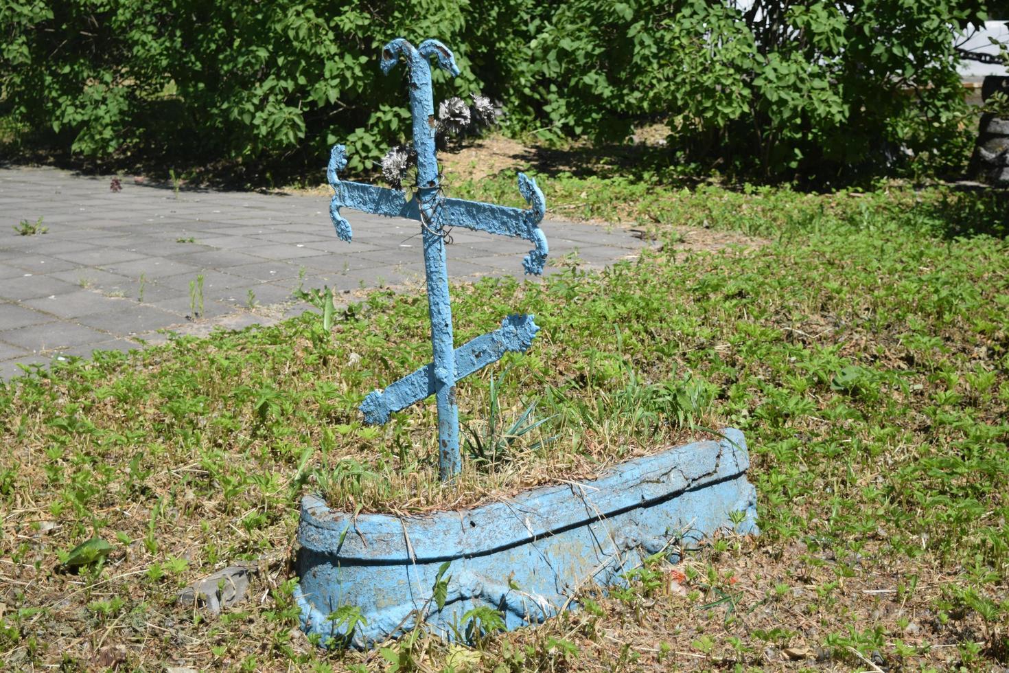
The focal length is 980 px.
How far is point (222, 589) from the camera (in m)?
2.967
